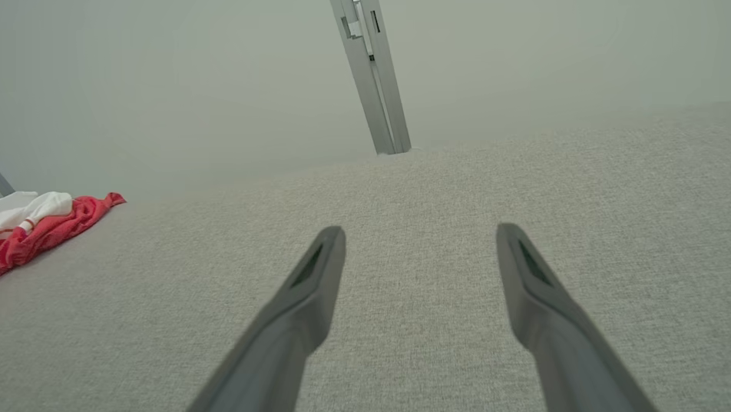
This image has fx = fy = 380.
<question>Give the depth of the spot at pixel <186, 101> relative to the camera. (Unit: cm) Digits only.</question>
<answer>81.7</answer>
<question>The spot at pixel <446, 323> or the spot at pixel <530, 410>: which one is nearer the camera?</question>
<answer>spot at pixel <530, 410></answer>
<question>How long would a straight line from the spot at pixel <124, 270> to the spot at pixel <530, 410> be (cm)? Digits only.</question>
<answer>38.2</answer>
